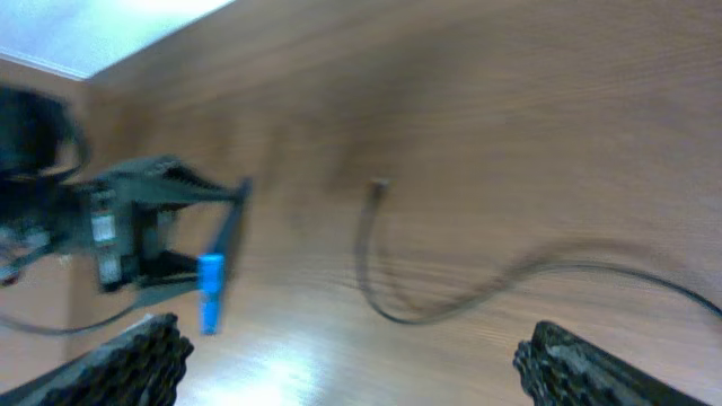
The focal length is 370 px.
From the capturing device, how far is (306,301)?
0.430 meters

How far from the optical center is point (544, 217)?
298 millimetres

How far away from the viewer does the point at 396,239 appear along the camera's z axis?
1.219ft

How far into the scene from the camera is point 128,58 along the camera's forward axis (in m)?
0.760

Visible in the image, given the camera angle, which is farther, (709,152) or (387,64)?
(387,64)

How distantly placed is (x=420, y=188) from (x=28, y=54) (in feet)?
3.018

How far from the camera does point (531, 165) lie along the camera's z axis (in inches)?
12.09

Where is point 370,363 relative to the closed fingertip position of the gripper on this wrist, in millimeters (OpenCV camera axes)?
(13, 132, 280)

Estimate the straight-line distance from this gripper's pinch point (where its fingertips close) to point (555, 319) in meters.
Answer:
0.254

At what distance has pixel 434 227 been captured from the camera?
350 millimetres

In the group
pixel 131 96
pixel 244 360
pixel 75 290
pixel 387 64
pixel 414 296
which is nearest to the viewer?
pixel 414 296

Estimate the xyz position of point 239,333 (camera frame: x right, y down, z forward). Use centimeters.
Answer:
(-15.8, 17.6, 48.9)

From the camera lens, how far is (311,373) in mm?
416

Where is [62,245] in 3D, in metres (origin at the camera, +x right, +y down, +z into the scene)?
(-0.229, 0.034, 0.281)

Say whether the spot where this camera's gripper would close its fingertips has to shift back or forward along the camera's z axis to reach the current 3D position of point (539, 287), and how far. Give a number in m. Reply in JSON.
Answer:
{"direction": "forward", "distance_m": 0.201}

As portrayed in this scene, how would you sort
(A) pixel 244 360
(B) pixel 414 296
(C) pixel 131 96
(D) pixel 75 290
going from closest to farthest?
(B) pixel 414 296 → (A) pixel 244 360 → (C) pixel 131 96 → (D) pixel 75 290

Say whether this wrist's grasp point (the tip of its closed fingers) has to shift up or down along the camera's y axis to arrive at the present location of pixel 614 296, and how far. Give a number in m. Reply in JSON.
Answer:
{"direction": "down", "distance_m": 0.035}

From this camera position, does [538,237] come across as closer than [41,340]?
Yes

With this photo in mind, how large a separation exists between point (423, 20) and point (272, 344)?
412 millimetres

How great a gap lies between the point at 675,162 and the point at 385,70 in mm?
267

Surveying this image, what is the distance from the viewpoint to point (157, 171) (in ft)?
0.964

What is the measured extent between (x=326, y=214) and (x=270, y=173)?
0.369 ft

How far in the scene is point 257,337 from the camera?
46.9cm

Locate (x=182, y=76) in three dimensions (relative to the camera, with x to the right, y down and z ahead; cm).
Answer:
(-30.4, -21.8, 63.1)

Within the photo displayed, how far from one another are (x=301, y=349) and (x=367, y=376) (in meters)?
0.091

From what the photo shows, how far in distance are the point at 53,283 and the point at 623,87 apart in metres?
1.031
